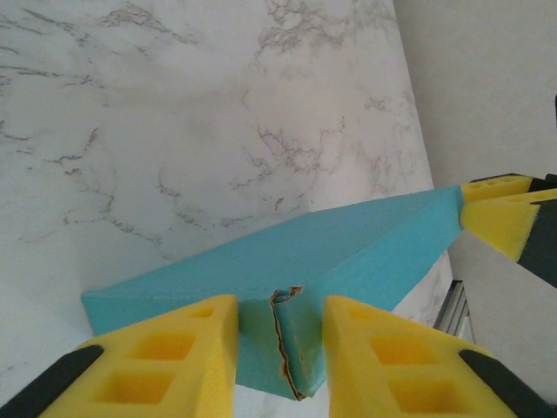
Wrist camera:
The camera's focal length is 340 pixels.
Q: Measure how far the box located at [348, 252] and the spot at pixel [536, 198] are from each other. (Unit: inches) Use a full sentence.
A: From the box located at [348, 252] to the spot at pixel [536, 198] it is 6.0 inches.
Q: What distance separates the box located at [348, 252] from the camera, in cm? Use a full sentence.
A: The box located at [348, 252] has a depth from the camera of 12.1 centimetres.
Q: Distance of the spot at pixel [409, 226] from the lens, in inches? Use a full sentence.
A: Looking through the camera, the spot at pixel [409, 226] is about 6.1 inches away.
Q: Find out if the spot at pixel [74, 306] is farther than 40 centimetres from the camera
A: no
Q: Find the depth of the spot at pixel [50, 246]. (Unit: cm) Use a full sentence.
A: The spot at pixel [50, 246] has a depth from the camera of 15.9 centimetres.
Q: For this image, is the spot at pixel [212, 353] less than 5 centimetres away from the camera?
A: no
